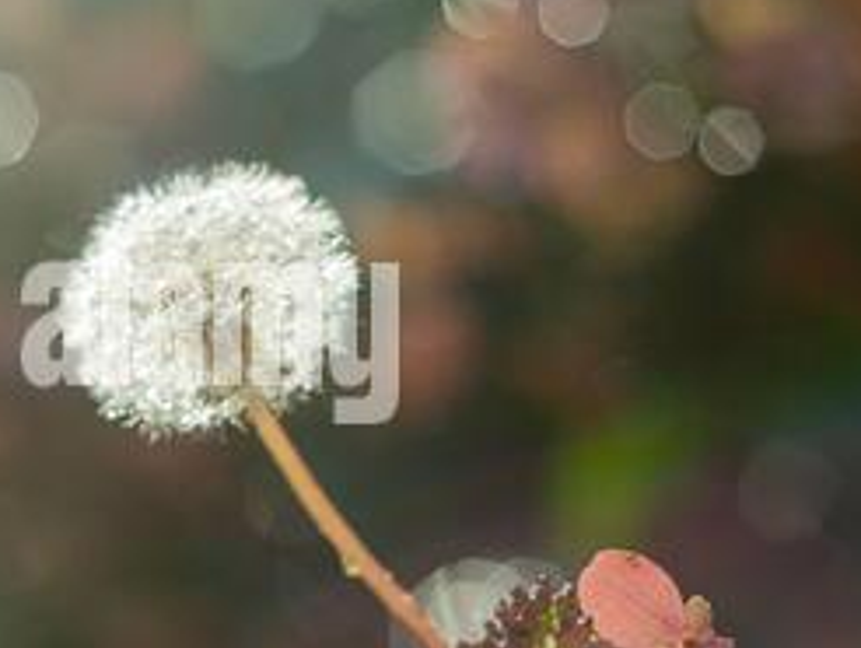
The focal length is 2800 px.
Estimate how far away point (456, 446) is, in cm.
57.6
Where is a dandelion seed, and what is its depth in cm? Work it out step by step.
Location: (208, 299)
Edge pixels: (82, 376), (337, 218)
Span in pixels = √((337 − 82)² + (376 − 218)²) = 300 px
Real span ≈ 4.4 cm
Depth = focal length × real span ÷ span in pixels = 2800 × 4.4 ÷ 300 = 41.1 cm
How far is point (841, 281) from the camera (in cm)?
58.0
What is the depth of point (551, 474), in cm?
57.1
